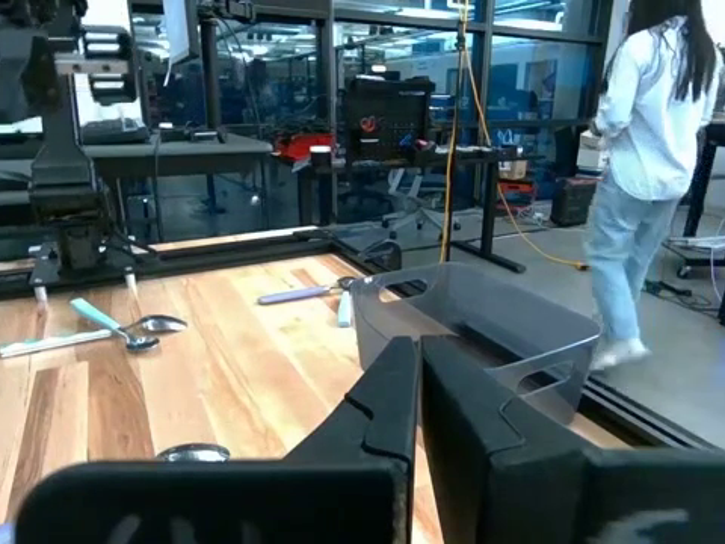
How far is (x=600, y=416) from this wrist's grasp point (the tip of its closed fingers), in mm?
341

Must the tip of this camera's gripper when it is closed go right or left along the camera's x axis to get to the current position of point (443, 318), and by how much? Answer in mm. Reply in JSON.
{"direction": "right", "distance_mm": 76}

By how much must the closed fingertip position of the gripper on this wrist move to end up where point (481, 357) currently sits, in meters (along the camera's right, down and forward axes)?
(0.107, 0.067, 0.384)

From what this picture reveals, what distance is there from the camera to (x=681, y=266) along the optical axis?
3.239m

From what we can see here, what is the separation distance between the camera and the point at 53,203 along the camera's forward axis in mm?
617

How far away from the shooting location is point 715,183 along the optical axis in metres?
3.639

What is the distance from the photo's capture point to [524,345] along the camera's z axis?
46.0 cm

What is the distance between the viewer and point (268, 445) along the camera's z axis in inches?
14.66

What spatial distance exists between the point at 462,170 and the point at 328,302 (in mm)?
2982

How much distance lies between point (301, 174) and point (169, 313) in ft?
7.012

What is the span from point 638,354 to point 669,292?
115.8 cm

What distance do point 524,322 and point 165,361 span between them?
0.352m

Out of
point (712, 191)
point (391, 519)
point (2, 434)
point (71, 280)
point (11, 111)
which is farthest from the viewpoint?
point (712, 191)

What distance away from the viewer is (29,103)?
1.140 ft

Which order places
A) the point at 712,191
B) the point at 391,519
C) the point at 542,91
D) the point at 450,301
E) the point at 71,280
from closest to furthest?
1. the point at 391,519
2. the point at 450,301
3. the point at 71,280
4. the point at 712,191
5. the point at 542,91

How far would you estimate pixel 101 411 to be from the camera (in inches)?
16.16

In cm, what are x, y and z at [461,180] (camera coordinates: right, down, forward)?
(70.2, -64.6, 346.5)

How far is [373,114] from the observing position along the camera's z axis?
2349mm

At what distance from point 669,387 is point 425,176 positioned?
8.287ft

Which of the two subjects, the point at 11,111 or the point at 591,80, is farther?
the point at 591,80

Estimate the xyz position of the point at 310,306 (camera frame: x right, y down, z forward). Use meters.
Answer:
(-0.065, 0.043, 0.620)

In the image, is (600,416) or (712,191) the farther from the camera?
(712,191)

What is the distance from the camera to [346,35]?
148.06 inches

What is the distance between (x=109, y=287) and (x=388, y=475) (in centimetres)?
73.6

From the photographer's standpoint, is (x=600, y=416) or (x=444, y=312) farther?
(x=444, y=312)

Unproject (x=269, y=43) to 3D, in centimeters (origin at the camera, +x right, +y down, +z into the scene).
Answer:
(-66.5, -164.0, 351.7)

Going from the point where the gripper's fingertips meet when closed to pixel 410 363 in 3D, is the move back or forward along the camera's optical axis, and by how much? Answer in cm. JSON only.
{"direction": "back", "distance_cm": 2.2}
